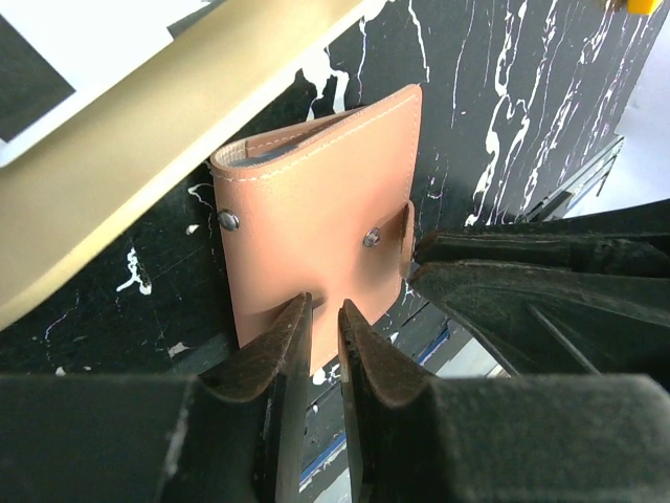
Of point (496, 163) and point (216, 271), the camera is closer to point (216, 271).
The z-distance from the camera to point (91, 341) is 10.9 cm.
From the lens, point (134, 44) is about 6.4 cm away.
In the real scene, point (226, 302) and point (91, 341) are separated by 4.3 cm, point to point.
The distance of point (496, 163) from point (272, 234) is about 20.5 cm.
